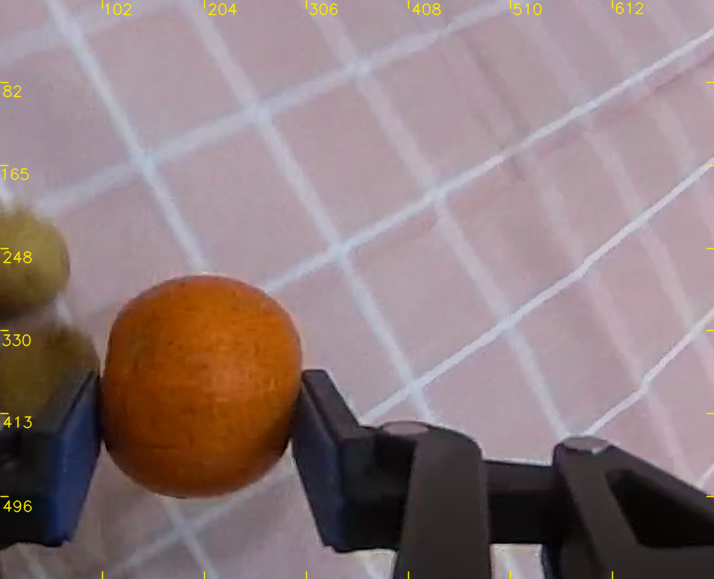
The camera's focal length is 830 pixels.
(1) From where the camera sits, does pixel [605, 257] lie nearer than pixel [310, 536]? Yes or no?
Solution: No.
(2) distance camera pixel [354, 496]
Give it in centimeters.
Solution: 10.2
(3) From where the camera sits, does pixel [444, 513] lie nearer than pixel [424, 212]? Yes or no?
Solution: Yes.
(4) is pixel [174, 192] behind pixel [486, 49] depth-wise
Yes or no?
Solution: No.
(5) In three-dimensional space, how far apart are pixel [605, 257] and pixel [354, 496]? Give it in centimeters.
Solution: 19.6
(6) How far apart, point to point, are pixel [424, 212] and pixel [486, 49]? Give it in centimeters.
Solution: 6.8
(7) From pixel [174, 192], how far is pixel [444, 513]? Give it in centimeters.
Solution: 15.6
